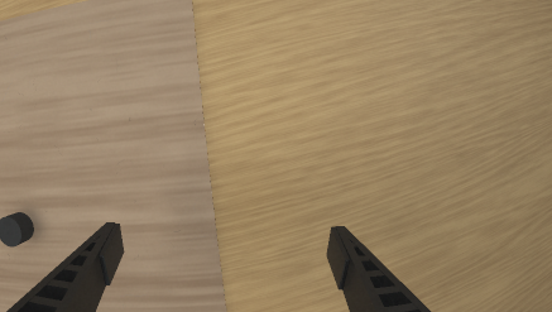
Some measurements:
From where this photo was taken, how far away is the surface at (331, 10)?
[A] 139 mm
[B] 212 mm
[C] 324 mm
[D] 91 mm
Answer:
[B]
Quick one: depth of the cap @ (15, 229)?
[A] 395 mm
[B] 82 mm
[C] 180 mm
Answer:
[C]
What's the distance from my viewpoint to the surface at (196, 72)?
[A] 96 mm
[B] 429 mm
[C] 46 mm
[D] 203 mm
Answer:
[D]
Tell me the distance from the viewpoint to the surface at (305, 187).
[A] 735 mm
[B] 399 mm
[C] 216 mm
[D] 117 mm
Answer:
[C]
Kindly provide the distance between the cap @ (15, 229) and the surface at (196, 72).
[A] 48 mm
[B] 150 mm
[C] 265 mm
[D] 85 mm
Answer:
[B]
